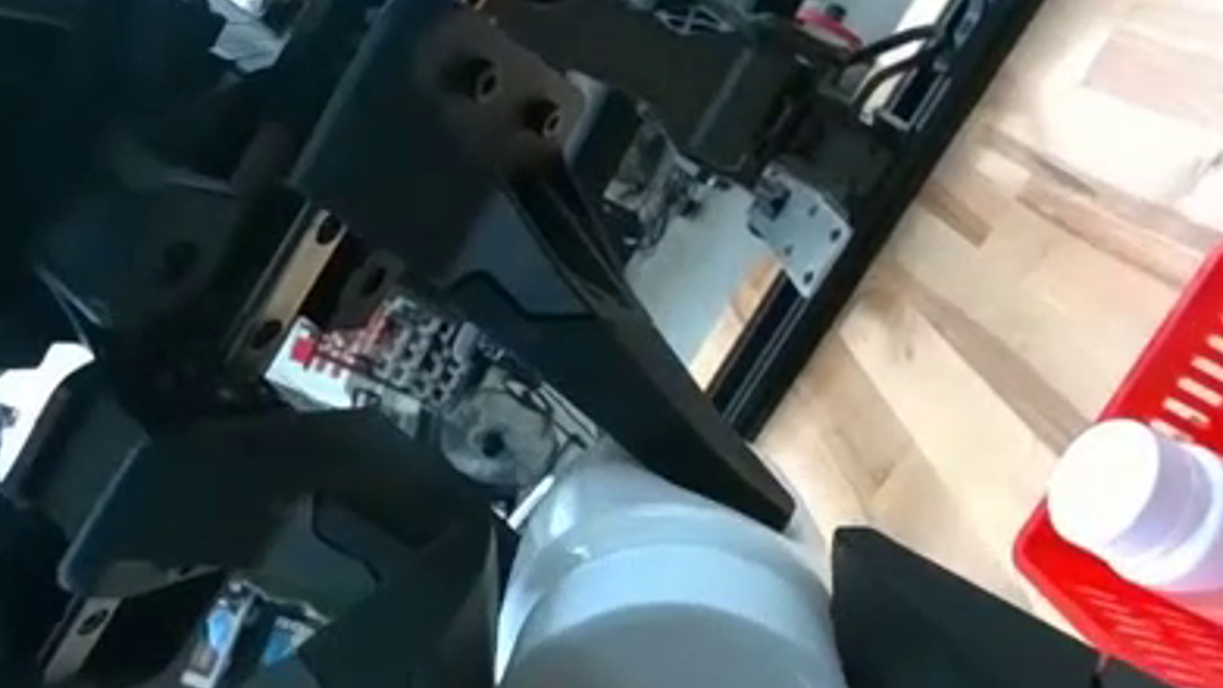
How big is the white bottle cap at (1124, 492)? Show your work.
Real size: about 3.8 cm
Opposite edges: (1060, 460), (1194, 527)
Apparent size = sqrt((1194 - 1060)^2 + (527 - 460)^2) = 150 px
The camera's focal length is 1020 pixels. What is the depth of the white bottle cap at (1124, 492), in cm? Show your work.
Depth = focal length * real size / apparent size = 1020 * 3.8 / 150 = 25.8 cm
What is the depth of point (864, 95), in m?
0.576
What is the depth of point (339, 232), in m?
0.157
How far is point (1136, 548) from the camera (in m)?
0.264
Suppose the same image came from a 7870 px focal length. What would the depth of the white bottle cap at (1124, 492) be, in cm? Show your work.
Depth = focal length * real size / apparent size = 7870 * 3.8 / 150 = 199.4 cm
